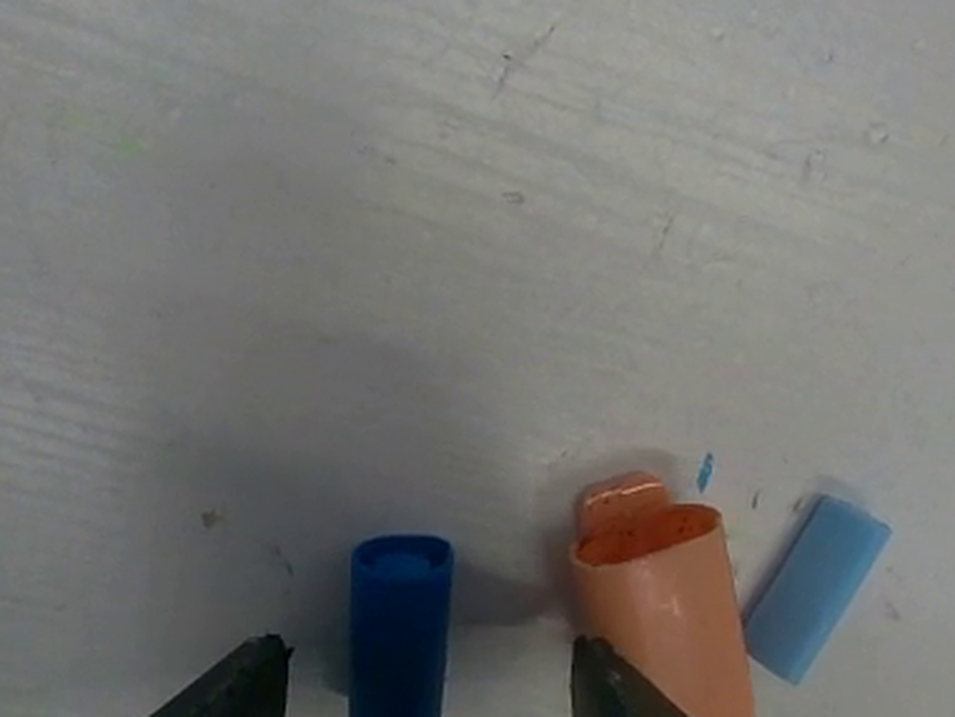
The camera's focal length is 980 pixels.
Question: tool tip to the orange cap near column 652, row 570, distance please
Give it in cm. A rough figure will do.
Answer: approx 4 centimeters

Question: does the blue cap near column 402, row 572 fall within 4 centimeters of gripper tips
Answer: yes

